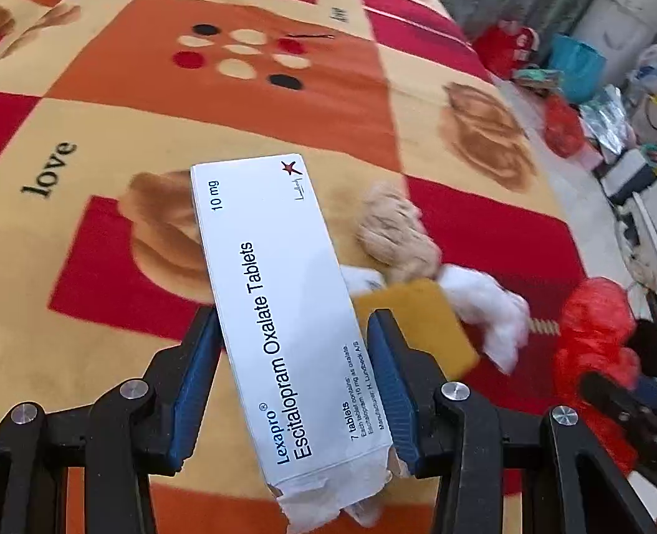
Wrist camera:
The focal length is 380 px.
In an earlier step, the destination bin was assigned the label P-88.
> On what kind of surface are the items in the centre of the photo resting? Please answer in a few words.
A colourful patterned cloth
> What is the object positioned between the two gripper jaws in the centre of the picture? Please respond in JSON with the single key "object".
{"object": "medicine box"}
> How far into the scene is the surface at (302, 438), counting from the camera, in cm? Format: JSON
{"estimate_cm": 10.1}
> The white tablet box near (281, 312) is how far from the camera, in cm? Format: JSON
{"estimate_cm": 11.4}
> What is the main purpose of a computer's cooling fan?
A cooling fan moves air through the computer to carry heat away from its components.
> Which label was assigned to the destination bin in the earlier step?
The destination bin was assigned the label P-88.
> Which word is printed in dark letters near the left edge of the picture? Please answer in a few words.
The word "love"
